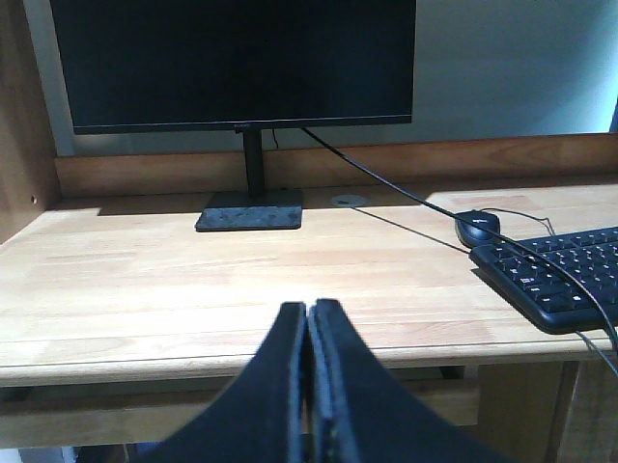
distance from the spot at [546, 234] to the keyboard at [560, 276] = 19.9 cm.
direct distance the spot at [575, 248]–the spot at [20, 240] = 80.7 cm.
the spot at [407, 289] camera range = 59.0 cm.
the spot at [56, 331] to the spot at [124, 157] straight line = 47.4 cm.
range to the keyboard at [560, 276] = 54.8 cm.
